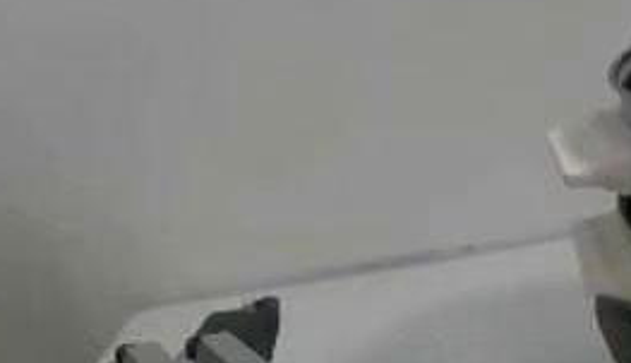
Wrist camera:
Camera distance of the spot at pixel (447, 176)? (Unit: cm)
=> 73.9 cm
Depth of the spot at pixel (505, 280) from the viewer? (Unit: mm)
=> 684 mm
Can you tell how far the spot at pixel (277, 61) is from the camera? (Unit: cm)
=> 72.3 cm
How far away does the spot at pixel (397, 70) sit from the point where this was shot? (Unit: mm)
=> 713 mm
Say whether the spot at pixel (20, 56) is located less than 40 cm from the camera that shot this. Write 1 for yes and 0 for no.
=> 0
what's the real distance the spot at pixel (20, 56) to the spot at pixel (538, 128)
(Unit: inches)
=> 19.0 in
